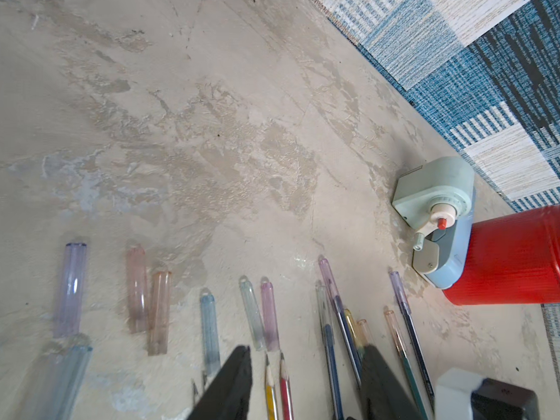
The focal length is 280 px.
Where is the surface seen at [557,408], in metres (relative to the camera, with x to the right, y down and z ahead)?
(0.521, 0.348, 0.476)

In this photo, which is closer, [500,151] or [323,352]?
[323,352]

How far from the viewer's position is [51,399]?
0.15m

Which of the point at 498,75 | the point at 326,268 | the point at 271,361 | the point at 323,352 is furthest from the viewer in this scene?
the point at 498,75

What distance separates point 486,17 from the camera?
1.237ft

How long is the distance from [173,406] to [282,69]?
0.30 metres

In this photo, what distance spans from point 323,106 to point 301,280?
0.663 ft

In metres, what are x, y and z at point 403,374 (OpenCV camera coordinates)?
(0.130, 0.161, 0.283)

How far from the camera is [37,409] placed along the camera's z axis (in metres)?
0.15

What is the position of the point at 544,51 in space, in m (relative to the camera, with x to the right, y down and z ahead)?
(0.419, -0.235, 0.389)

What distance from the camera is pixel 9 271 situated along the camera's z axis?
0.523 feet

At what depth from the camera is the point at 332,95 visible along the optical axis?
35.5cm

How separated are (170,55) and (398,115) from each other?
0.35 m

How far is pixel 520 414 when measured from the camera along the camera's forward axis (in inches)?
5.04

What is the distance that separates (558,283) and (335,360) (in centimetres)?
24.9

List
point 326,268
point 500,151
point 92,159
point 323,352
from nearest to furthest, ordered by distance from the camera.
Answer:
1. point 92,159
2. point 323,352
3. point 326,268
4. point 500,151

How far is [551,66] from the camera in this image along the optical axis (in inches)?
15.87

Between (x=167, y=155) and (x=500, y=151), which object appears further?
(x=500, y=151)

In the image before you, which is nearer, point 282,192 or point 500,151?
point 282,192

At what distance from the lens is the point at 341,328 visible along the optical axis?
25.6cm

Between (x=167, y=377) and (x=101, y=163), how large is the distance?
133 mm

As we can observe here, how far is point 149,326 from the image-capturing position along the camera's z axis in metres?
0.18

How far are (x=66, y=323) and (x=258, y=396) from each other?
14.2cm
